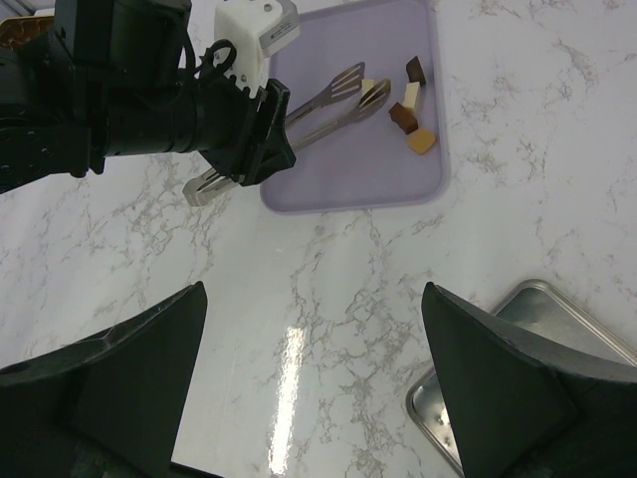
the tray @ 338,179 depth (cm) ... 47.2
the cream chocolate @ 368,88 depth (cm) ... 48.2
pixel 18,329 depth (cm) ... 54.9
